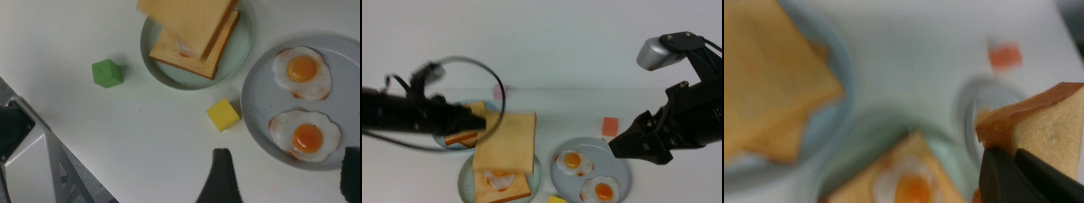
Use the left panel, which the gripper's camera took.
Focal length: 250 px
From the look of it, the yellow cube located at [223, 114] is 0.36 m from the camera.
In the comparison between the point at [314, 154] and the smooth white desk located at [140, 135], the closer to the camera is the point at [314, 154].
Relative to the camera, the point at [218, 105] sits at a depth of 0.36 m.
The estimated depth of the point at [179, 52] from the camera is 0.42 m.
A string stretched from the smooth white desk located at [140, 135] to the yellow cube located at [223, 114] would measure 0.15 m.
